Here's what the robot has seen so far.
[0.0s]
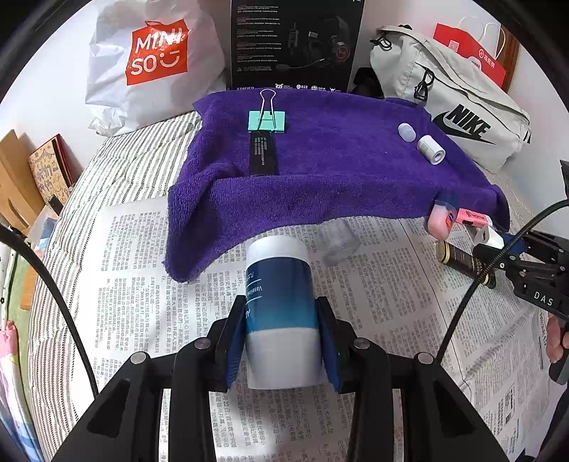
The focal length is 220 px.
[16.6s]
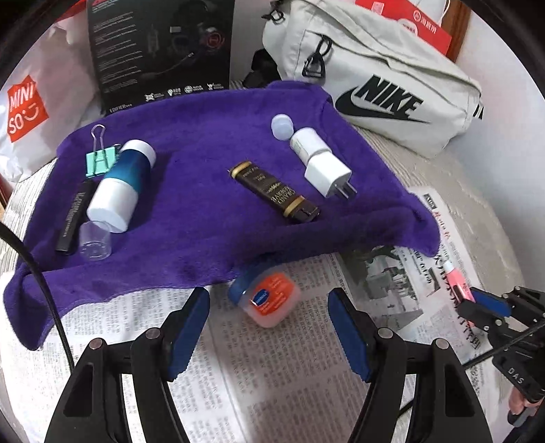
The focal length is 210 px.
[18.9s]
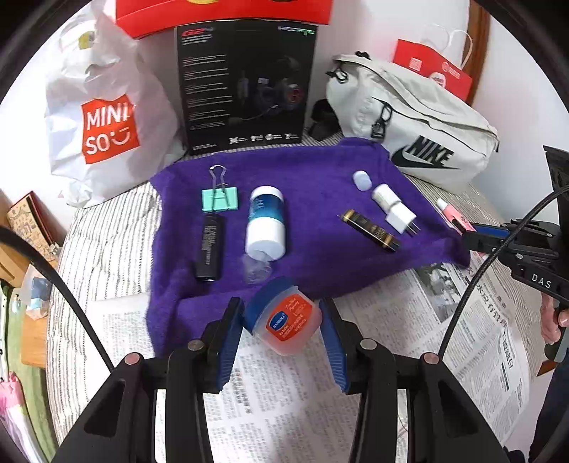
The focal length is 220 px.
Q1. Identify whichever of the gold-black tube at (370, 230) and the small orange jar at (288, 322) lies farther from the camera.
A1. The gold-black tube is the farther one.

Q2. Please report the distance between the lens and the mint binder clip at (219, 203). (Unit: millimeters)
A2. Approximately 249 mm.

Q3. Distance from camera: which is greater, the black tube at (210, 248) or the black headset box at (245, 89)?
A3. The farther one is the black headset box.

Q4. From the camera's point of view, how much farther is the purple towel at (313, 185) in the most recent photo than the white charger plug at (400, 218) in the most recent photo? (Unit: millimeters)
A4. By about 55 mm.

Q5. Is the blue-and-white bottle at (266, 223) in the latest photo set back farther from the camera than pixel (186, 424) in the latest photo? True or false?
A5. True.

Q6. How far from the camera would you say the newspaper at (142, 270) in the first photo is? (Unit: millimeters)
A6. The depth is 130 mm.

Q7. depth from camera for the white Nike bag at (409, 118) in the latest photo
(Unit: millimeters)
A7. That's 273 mm.

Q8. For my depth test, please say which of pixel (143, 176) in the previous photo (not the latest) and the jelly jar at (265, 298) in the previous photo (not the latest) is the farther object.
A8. That's pixel (143, 176) in the previous photo (not the latest).

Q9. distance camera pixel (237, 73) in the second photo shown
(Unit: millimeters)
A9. Somewhere near 341 mm.

